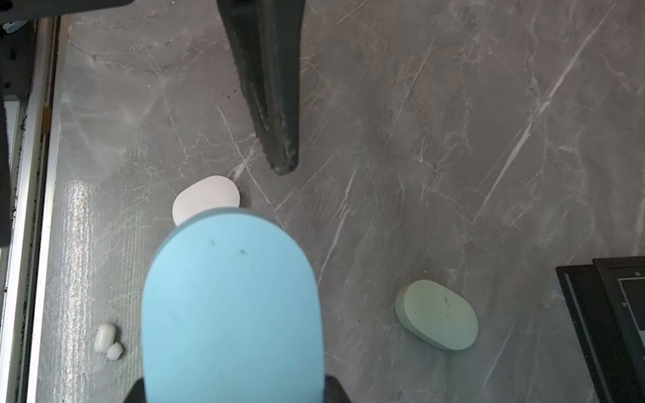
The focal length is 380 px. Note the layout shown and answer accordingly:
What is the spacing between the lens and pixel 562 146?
0.44 m

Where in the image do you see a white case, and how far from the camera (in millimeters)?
(206, 197), 307 millimeters

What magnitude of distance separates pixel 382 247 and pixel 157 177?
21.1 cm

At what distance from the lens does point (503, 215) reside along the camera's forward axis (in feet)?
1.32

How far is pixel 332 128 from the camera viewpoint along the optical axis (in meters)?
0.39

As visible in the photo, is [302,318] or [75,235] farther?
[75,235]

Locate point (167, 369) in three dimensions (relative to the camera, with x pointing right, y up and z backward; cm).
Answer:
(-3.2, -3.3, -7.6)

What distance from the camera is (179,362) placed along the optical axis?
76mm

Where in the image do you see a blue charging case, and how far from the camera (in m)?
(233, 367), 0.079 m

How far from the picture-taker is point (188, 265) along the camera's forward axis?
0.251 feet

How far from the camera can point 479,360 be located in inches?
13.89

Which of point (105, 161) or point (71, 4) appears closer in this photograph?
point (71, 4)

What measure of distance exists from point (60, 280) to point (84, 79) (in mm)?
185

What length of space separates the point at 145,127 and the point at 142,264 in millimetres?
124

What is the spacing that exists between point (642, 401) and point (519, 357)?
0.238ft

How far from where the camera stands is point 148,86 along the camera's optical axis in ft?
1.15

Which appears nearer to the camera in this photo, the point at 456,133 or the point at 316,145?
the point at 316,145

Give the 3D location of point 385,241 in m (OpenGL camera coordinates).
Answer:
(0.051, -0.033, -0.364)

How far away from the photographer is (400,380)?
1.086 ft
